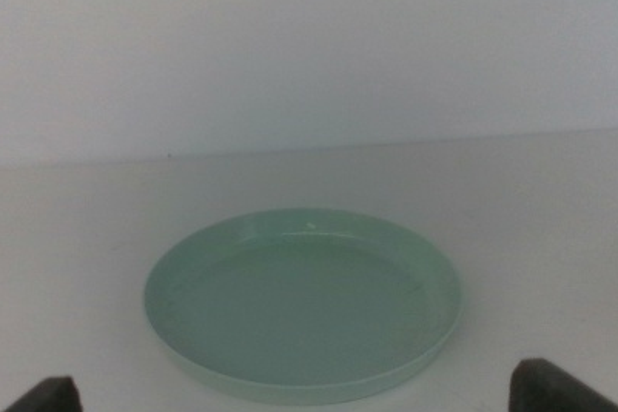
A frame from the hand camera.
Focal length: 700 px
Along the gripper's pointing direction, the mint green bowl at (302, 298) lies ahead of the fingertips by 281 millimetres.
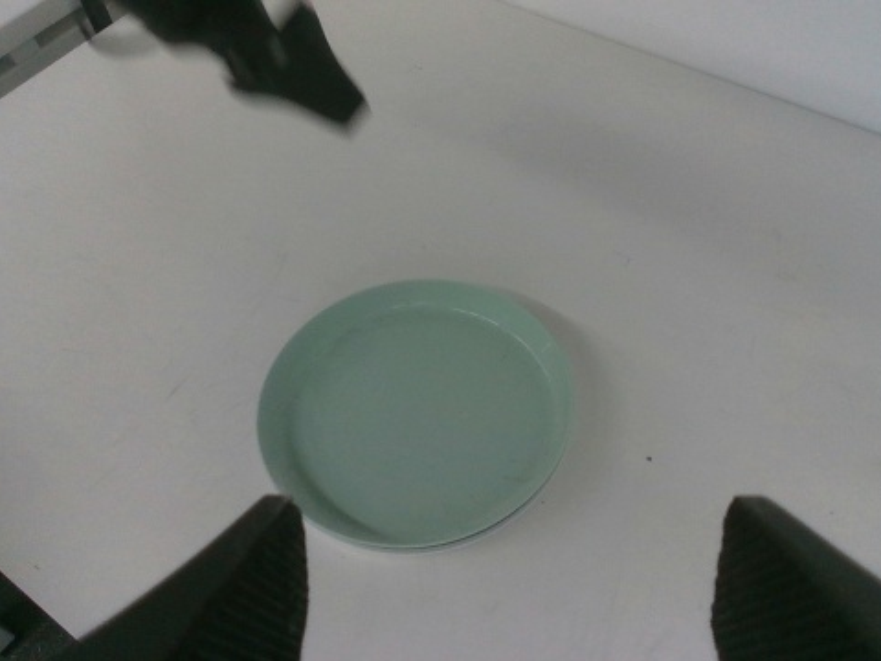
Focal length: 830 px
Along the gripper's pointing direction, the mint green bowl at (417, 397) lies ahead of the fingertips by 364 millimetres.
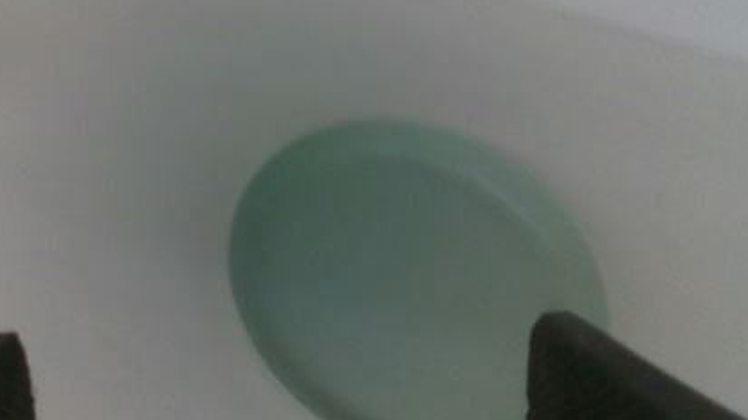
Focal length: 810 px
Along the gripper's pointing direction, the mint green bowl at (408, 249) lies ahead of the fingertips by 264 millimetres.
